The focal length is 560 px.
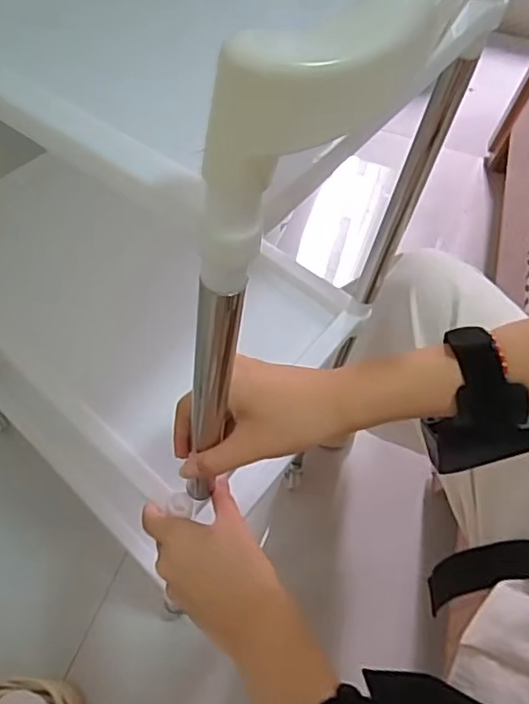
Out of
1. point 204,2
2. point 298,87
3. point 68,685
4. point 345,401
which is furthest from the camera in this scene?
point 68,685

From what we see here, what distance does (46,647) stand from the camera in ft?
2.624

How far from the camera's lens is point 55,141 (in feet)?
0.808

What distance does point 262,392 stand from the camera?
1.197 ft

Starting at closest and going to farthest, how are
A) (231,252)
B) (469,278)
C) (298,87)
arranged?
(298,87) → (231,252) → (469,278)

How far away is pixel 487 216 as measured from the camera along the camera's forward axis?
56.58 inches

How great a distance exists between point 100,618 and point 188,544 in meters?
0.496

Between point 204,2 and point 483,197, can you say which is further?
point 483,197

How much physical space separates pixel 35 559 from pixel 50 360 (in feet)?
1.570

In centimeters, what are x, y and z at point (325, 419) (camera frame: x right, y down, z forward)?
(3.4, 3.7, 36.1)

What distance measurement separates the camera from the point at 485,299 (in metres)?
0.603

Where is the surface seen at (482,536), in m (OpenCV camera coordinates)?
(0.165, 0.138, 0.511)

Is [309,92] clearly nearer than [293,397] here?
Yes

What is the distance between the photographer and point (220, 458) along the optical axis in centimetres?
37.2

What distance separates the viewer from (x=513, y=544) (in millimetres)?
483

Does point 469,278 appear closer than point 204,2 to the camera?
No

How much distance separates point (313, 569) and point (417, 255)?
1.685ft

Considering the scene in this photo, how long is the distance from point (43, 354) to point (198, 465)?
0.709 ft

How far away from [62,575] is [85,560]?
0.129ft

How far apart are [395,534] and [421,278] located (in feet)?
1.486

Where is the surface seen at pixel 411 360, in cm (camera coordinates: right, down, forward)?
(8.4, 0.2, 35.9)

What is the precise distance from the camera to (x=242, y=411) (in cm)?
36.4

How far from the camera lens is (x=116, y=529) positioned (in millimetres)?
753
